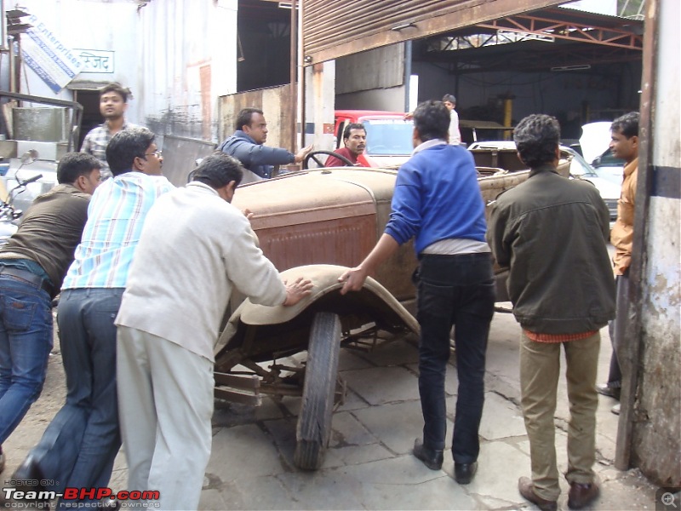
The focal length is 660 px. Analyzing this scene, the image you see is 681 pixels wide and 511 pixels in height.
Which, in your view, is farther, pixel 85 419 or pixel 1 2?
pixel 1 2

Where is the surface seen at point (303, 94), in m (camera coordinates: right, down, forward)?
(-0.59, -2.57, 10.60)

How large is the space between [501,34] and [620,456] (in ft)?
55.5

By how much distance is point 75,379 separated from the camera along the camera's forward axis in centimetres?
282

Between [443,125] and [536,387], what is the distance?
1.30m

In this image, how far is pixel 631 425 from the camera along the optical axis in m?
3.19

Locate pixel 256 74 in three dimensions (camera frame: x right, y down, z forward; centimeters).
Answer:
(-261, -564, 2062)

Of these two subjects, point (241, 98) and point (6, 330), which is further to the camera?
point (241, 98)

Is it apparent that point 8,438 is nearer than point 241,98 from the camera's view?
Yes

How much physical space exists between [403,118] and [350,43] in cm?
310

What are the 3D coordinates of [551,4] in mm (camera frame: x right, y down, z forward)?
(1590, -1892, 4992)

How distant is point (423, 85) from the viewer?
2094 cm

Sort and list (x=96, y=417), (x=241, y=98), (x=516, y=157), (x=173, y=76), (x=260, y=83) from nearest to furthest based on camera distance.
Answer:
(x=96, y=417)
(x=516, y=157)
(x=241, y=98)
(x=173, y=76)
(x=260, y=83)

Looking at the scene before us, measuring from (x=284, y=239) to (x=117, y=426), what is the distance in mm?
1452

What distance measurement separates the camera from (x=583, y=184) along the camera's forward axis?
295 cm

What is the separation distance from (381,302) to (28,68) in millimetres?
14815

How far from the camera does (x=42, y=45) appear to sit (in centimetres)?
1540

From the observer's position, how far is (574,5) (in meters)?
14.8

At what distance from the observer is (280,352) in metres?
3.88

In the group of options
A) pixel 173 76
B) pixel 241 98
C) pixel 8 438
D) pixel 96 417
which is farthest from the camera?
pixel 173 76

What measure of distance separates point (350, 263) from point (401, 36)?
386cm

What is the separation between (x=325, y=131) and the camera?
443 inches

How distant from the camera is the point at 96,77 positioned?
16156mm
